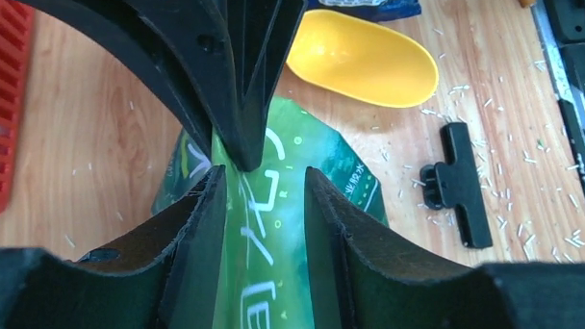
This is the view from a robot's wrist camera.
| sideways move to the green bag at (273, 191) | right 0.4 centimetres |
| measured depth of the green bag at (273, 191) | 18.1 centimetres |
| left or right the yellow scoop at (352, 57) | right |
